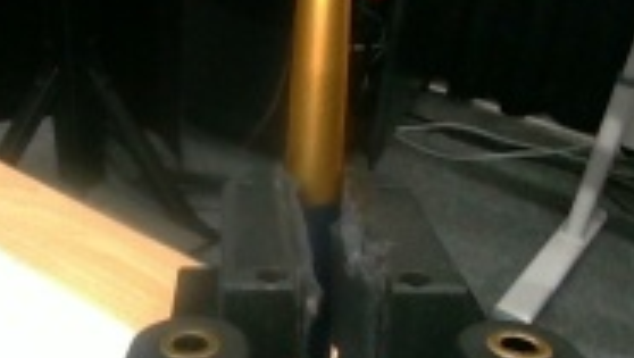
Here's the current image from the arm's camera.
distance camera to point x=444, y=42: 225 centimeters.
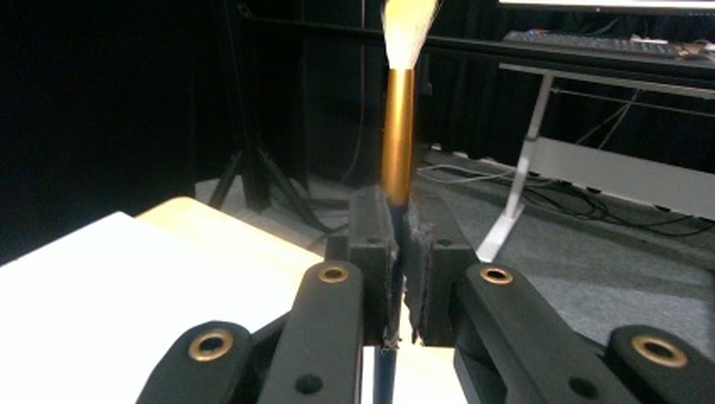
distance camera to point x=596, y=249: 146 centimeters.
